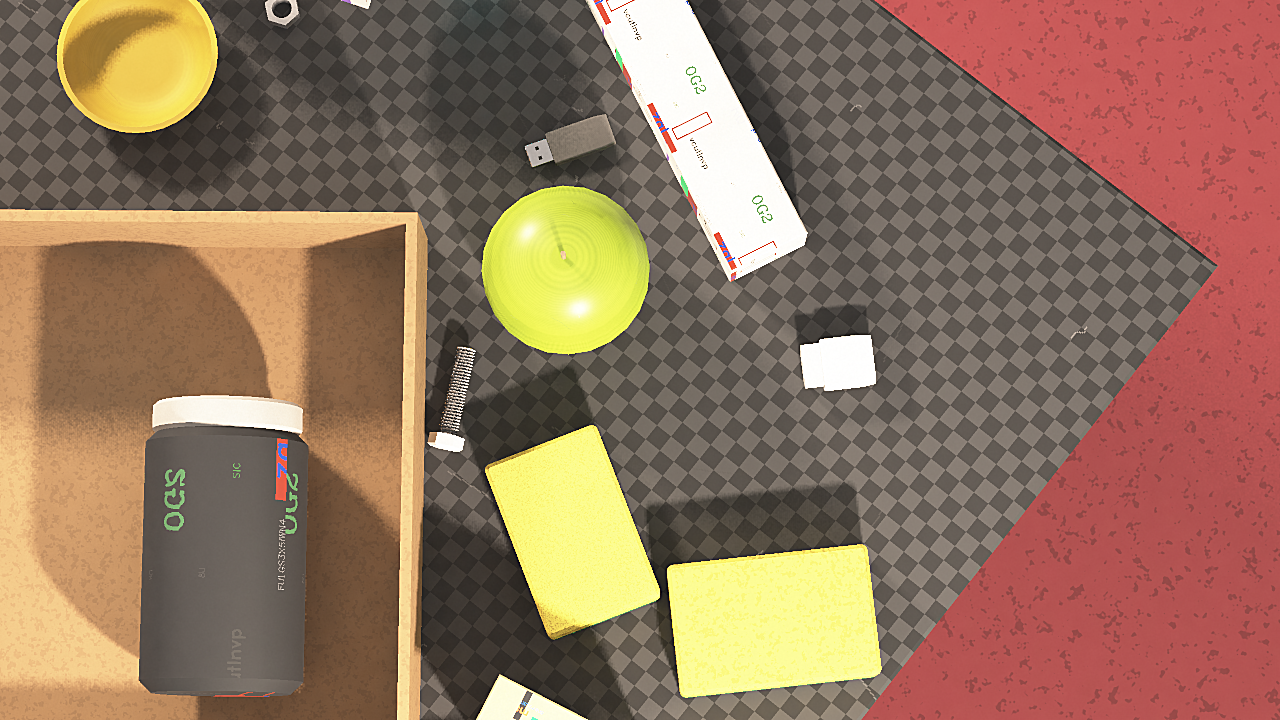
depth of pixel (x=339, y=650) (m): 1.7
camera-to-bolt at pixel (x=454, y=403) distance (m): 1.7
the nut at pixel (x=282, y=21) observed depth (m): 1.7
